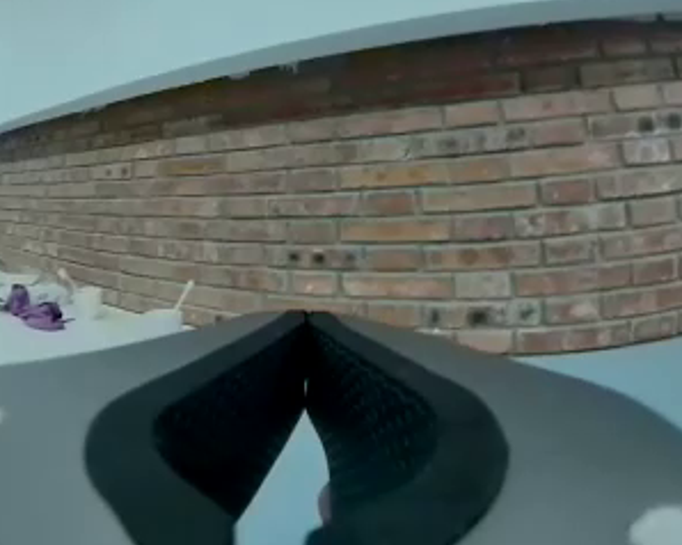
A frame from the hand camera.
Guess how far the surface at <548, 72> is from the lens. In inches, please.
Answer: 21.9 inches.
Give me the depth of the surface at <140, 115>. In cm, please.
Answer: 86.5 centimetres.
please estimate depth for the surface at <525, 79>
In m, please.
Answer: 0.574 metres.
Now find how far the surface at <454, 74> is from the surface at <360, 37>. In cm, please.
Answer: 21.1 centimetres.
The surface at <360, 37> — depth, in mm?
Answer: 563 millimetres.
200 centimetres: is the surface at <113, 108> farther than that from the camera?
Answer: No.
